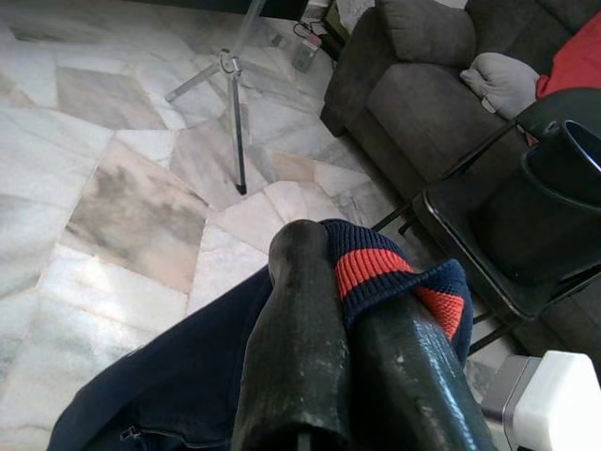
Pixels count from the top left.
Q1. What is the depth value of the spot at (92,172)?
[A] 12 centimetres
[B] 100 centimetres
[C] 25 centimetres
[D] 50 centimetres
A1. [B] 100 centimetres

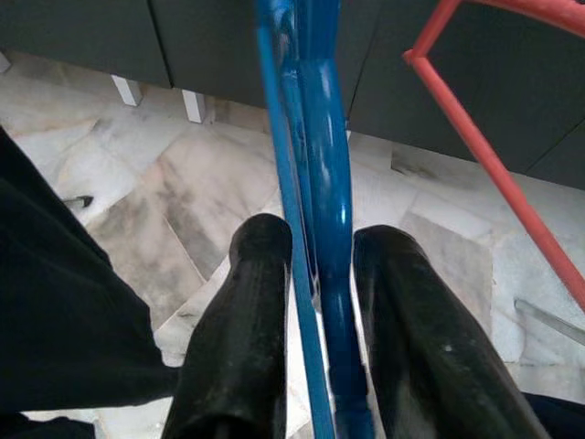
Q2. What is the depth value of the spot at (367,58)?
[A] 34 centimetres
[B] 63 centimetres
A2. [B] 63 centimetres

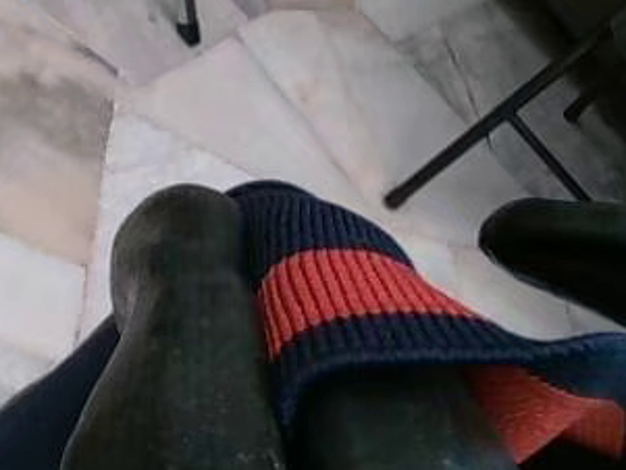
Q3. What is the depth value of the spot at (75,102)?
[A] 102 centimetres
[B] 157 centimetres
A3. [A] 102 centimetres

